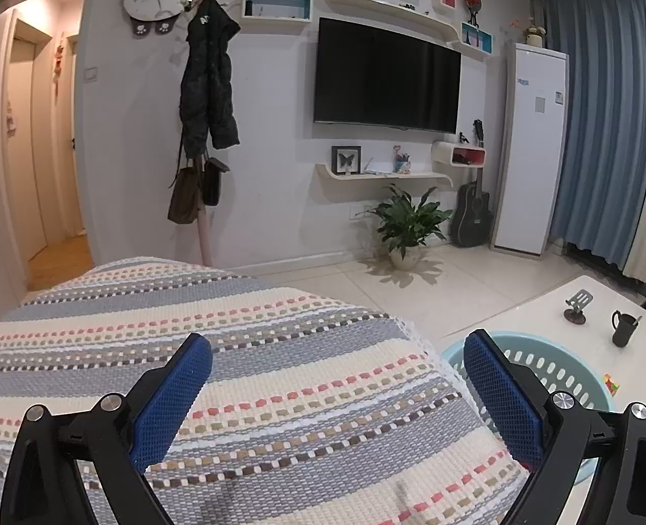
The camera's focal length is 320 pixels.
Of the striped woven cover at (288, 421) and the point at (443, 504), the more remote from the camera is the striped woven cover at (288, 421).
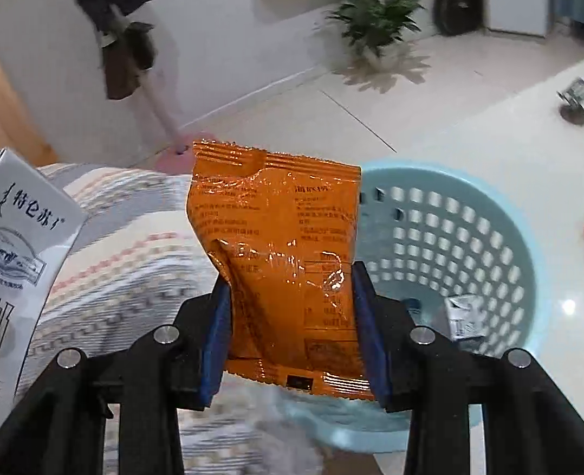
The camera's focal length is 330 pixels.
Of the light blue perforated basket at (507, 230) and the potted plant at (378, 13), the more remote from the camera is the potted plant.
